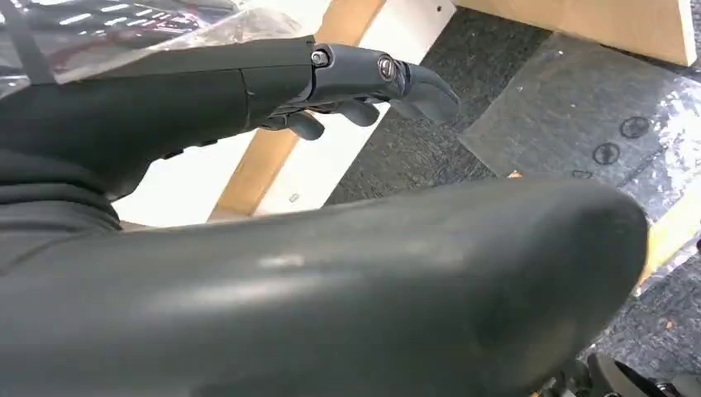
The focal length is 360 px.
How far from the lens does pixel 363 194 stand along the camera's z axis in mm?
975
